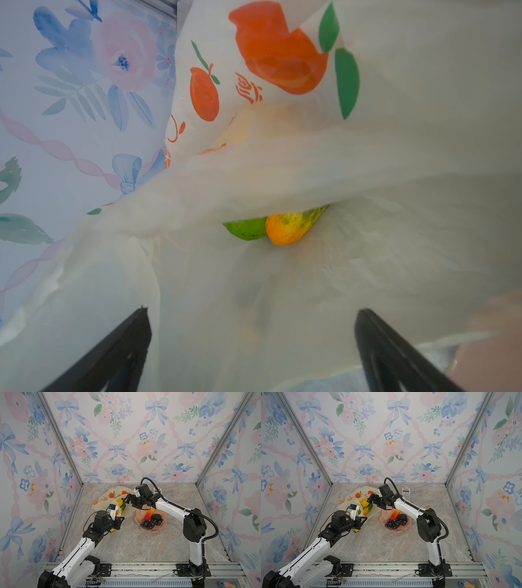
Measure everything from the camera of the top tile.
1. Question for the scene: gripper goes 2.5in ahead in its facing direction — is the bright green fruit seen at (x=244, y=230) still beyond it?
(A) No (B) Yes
B
